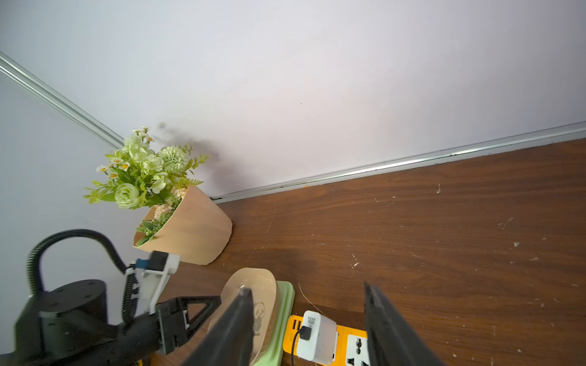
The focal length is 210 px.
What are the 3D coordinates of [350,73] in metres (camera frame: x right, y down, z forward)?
(0.077, -0.169, 0.337)

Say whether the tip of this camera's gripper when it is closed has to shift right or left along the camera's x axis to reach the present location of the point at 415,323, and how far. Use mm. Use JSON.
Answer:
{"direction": "right", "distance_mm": 151}

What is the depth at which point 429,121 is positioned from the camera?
36.1cm

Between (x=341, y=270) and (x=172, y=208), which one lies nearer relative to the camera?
(x=341, y=270)

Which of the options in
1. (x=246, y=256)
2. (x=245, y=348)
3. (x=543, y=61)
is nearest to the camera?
(x=245, y=348)

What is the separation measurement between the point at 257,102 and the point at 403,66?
0.904ft

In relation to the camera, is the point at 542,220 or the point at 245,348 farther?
the point at 542,220

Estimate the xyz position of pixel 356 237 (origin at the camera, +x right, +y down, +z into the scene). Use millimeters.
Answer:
(108, 99, 410)

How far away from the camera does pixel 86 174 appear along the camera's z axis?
0.626 meters

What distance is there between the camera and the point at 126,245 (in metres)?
0.673

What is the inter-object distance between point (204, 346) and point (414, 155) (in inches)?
18.07

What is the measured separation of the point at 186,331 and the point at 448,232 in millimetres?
441

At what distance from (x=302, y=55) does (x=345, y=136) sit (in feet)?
0.567

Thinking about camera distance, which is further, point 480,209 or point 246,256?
point 246,256

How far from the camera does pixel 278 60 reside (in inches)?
13.87

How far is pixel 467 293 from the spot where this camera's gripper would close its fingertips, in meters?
0.292

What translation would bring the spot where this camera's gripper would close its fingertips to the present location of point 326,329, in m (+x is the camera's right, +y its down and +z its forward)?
(0.028, 0.137, 0.190)

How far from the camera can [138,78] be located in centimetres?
47.4

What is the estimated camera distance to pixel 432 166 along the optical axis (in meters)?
0.411

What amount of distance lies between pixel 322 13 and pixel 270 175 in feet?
1.364

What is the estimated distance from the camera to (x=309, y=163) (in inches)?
21.27

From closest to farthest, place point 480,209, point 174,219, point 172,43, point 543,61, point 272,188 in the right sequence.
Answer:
point 543,61 < point 480,209 < point 172,43 < point 174,219 < point 272,188

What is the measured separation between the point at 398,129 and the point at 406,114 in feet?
0.105

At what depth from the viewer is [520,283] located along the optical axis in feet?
0.829

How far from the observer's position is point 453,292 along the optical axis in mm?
283

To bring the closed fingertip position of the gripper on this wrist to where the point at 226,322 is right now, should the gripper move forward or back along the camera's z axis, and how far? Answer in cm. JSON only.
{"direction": "back", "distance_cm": 2.4}

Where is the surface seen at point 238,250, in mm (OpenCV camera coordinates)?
(-185, 177, 588)
